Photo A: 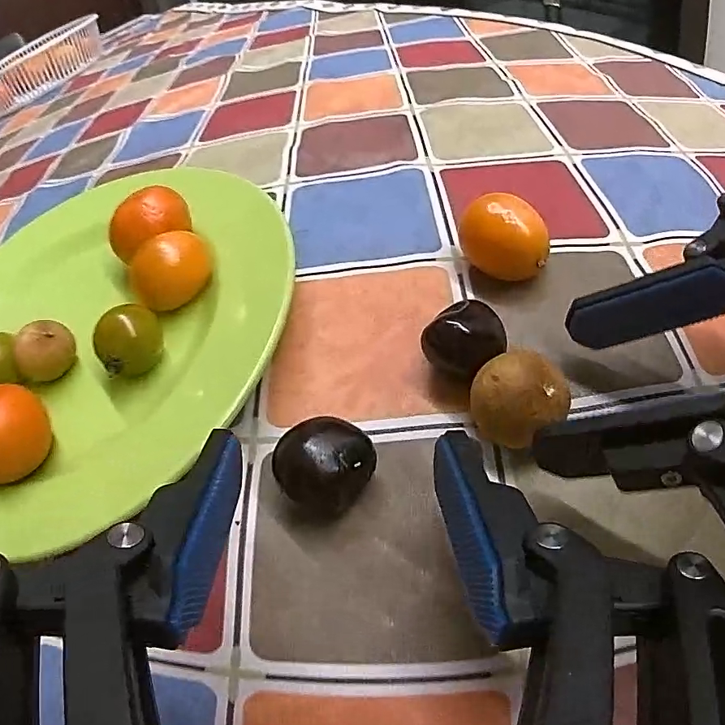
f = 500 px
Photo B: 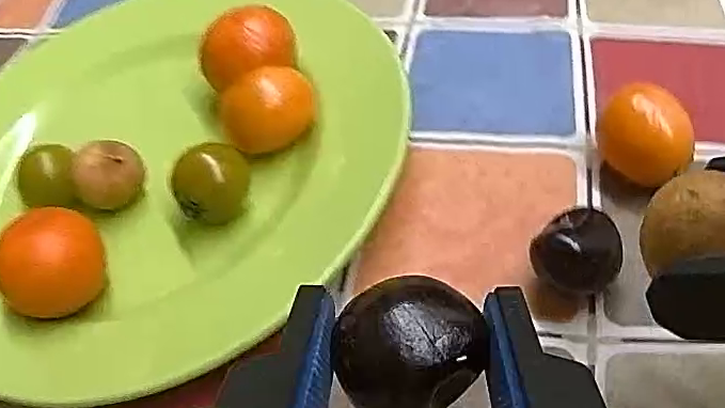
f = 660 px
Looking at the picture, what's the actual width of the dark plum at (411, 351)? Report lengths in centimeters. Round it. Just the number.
3

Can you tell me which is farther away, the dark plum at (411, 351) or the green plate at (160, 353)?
green plate

